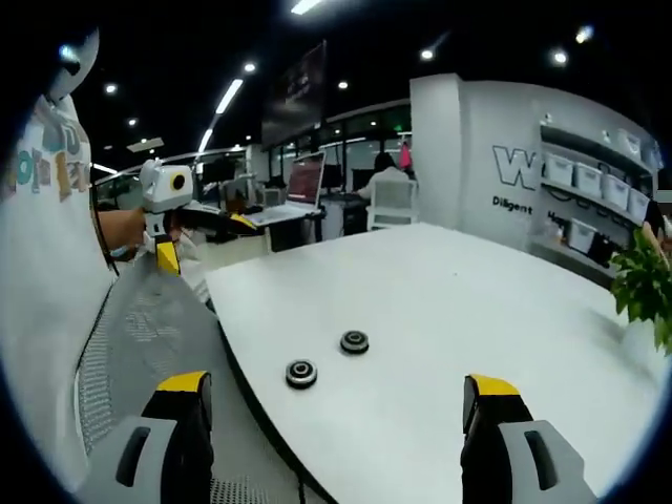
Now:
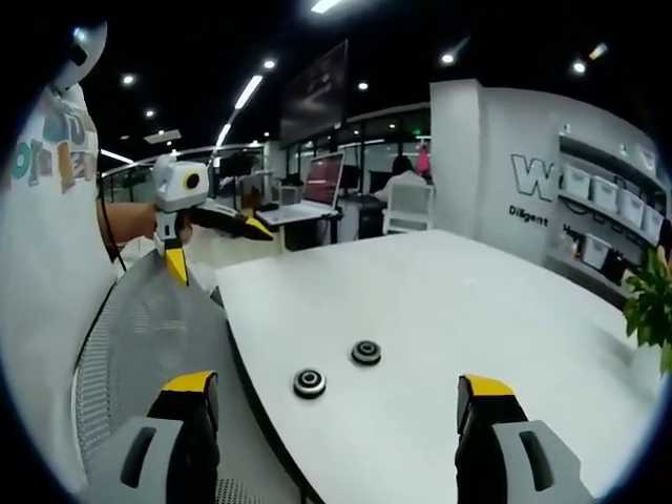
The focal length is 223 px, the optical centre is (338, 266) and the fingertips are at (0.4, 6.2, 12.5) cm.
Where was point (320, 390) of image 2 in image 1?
[312, 380]
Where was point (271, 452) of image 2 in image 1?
[267, 440]
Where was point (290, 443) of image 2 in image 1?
[285, 432]
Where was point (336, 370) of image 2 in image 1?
[326, 360]
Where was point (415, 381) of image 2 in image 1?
[404, 369]
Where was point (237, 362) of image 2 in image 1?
[230, 358]
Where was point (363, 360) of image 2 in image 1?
[352, 349]
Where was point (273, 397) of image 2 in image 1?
[266, 388]
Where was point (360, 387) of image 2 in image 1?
[351, 377]
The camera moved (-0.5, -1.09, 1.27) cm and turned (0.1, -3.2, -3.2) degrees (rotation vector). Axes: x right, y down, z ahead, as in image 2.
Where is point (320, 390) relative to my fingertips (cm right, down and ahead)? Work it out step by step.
In image 1: (312, 380)
Lens distortion: too large to triangulate
Depth ≈ 24.4 cm
Right of the camera ≈ -2.2 cm
Down from the camera ≈ 15.2 cm
From the fingertips = (right, down, depth) − fingertips = (-2.2, 15.2, 24.4) − (0.4, 6.2, 12.5) = (-2.6, 9.0, 11.9) cm
Would the fingertips close on that exact spot? no
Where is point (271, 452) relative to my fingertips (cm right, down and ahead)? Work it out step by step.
In image 1: (267, 440)
Lens distortion: too large to triangulate
Depth ≈ 17.8 cm
Right of the camera ≈ -7.6 cm
Down from the camera ≈ 21.0 cm
From the fingertips = (right, down, depth) − fingertips = (-7.6, 21.0, 17.8) − (0.4, 6.2, 12.5) = (-8.0, 14.8, 5.3) cm
Would the fingertips close on that exact spot? no
